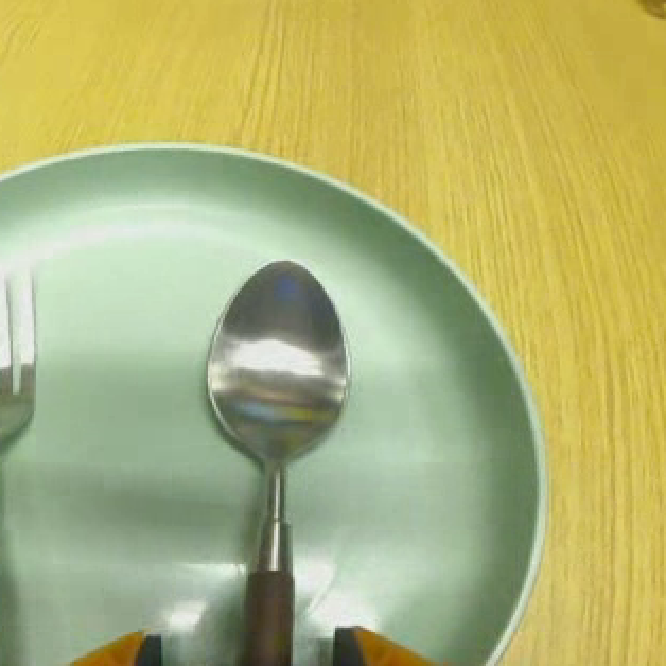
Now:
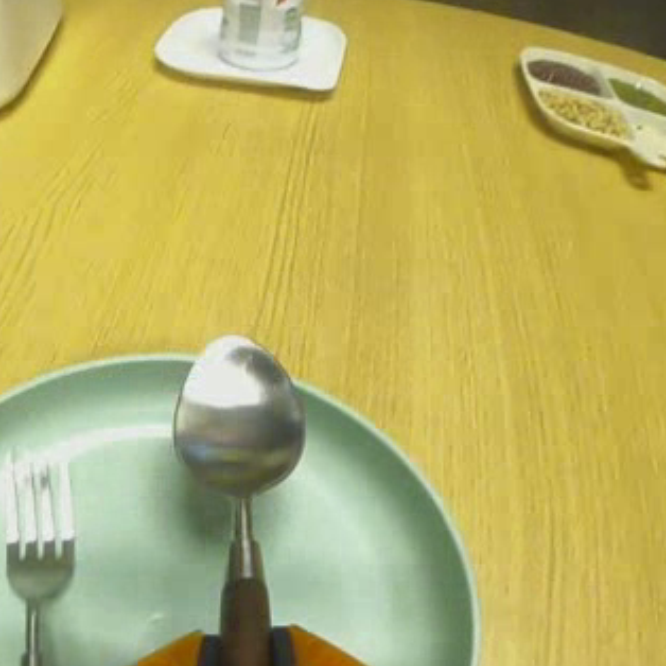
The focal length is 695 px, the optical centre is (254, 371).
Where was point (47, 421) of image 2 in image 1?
[3, 233]
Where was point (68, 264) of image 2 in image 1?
[26, 88]
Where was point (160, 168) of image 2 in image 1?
out of view
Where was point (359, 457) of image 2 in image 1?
[375, 253]
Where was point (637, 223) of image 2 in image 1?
[660, 47]
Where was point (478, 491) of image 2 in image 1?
[517, 305]
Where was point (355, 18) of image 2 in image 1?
out of view
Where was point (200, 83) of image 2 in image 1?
out of view
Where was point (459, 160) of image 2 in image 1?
out of view
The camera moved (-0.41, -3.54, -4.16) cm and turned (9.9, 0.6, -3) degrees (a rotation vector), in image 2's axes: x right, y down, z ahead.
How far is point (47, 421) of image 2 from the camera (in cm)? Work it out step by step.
Same point in image 1: (3, 233)
Lens distortion: too large to triangulate
Estimated depth ≈ 23.7 cm
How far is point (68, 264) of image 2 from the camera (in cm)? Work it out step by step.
Same point in image 1: (26, 88)
Lens distortion: too large to triangulate
Estimated depth ≈ 31.5 cm
